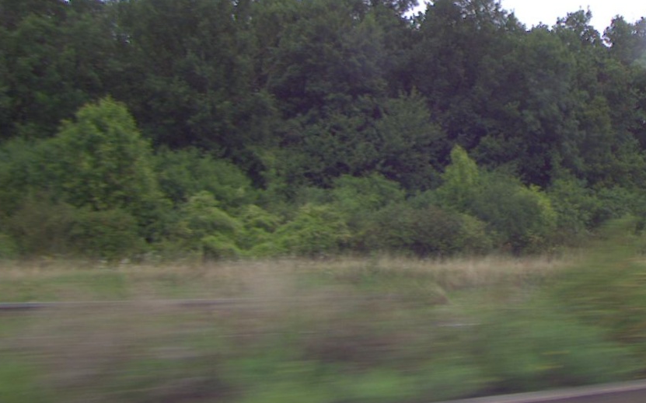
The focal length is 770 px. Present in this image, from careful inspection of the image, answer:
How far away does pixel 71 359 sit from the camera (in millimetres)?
3113

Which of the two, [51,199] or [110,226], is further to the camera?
[51,199]

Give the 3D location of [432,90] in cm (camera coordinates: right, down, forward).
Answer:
(691, -665, 4761)

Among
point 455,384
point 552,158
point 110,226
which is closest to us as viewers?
point 455,384

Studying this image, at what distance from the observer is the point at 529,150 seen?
50194 mm

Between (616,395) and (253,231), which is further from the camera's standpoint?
(253,231)

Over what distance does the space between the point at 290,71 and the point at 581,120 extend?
1999 centimetres

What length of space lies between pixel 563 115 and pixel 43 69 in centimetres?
3064

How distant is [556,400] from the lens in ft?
11.1

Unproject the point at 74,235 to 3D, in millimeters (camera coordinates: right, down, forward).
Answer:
(-8690, 1201, 28568)

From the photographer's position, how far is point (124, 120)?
3279 centimetres

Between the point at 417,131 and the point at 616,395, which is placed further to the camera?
the point at 417,131

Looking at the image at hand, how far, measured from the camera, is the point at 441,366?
11.8 ft

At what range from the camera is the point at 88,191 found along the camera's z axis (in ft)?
107

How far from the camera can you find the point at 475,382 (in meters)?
3.33

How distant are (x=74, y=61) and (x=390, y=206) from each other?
18159mm

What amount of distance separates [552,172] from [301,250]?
21988 millimetres

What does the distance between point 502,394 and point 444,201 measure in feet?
125

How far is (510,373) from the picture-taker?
3659 mm

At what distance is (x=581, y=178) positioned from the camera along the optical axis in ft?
151

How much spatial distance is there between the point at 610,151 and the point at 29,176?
36313 millimetres

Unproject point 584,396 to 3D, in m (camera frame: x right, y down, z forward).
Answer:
(1.24, 0.89, 3.47)

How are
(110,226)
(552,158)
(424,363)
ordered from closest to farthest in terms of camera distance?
1. (424,363)
2. (110,226)
3. (552,158)
